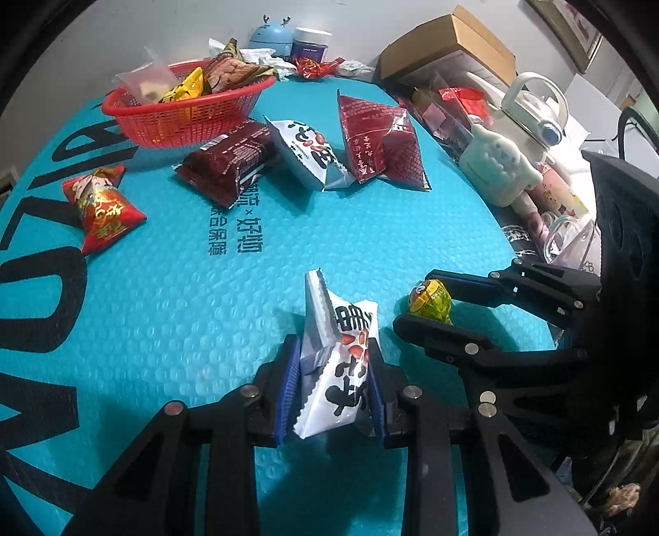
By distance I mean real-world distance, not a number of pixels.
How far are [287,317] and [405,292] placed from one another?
79 millimetres

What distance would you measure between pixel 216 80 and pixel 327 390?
275mm

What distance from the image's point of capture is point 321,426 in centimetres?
7.7

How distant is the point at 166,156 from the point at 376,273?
20.9 cm

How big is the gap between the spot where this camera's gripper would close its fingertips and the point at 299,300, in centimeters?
2.9

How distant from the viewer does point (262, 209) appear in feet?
0.552

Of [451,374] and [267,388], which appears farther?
[451,374]

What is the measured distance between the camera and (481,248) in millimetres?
204

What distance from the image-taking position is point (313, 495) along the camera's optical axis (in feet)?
0.290

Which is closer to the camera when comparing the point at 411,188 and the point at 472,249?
the point at 472,249

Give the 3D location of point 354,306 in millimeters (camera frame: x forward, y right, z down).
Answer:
(115, 12, 13)

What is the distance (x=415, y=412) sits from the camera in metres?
0.068

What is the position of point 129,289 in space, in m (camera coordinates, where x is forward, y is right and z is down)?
(0.115, -0.117, 0.007)

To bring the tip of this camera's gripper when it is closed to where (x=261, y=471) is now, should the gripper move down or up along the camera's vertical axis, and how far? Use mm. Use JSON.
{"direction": "down", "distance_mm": 56}

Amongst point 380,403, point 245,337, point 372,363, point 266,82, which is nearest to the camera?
point 380,403

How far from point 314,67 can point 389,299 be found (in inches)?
16.47

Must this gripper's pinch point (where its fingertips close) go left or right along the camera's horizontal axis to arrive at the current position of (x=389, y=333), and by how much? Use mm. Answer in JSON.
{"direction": "right", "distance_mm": 37}

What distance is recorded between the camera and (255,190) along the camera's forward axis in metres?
0.177

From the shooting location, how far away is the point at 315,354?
103 millimetres

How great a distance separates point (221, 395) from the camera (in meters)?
0.105

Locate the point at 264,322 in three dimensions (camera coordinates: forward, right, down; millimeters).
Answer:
(130, -34, 23)

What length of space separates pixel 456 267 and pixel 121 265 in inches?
9.58

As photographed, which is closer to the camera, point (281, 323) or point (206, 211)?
point (281, 323)

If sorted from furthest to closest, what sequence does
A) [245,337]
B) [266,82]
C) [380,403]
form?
[266,82], [245,337], [380,403]

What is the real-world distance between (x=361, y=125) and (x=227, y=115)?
0.115m

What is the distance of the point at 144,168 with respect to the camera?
16.3 centimetres

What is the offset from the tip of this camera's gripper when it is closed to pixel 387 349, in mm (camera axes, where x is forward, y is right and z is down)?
(8, 35, 6)
